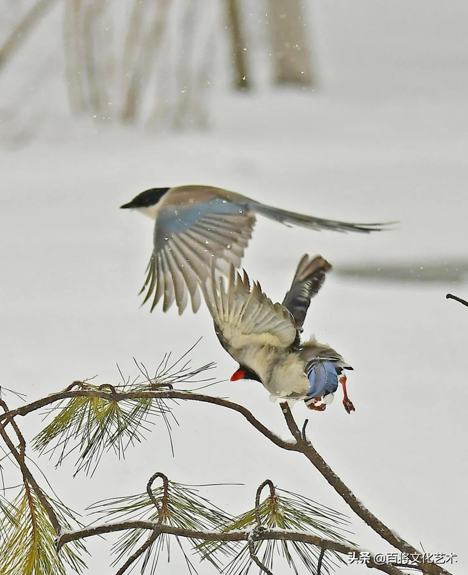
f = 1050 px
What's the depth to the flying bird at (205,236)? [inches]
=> It's 51.5 in away.
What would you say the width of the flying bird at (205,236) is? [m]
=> It measures about 0.154 m.
